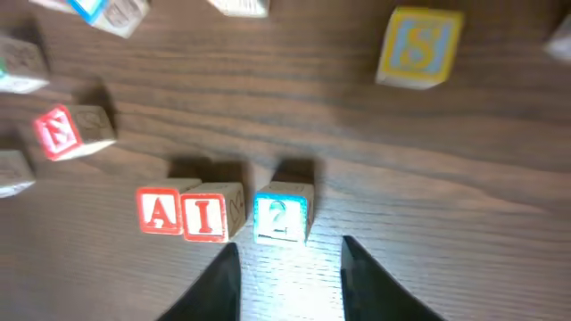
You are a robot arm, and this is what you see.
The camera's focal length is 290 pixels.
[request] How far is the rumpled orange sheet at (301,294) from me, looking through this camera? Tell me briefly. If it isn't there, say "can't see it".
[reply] can't see it
[request] Locate any block and estimate the distance from the camera (inches). If it isn't there, say "can't see it".
[reply] (160,214), 7.0 inches
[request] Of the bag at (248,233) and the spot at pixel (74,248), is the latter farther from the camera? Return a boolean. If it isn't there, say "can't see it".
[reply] can't see it
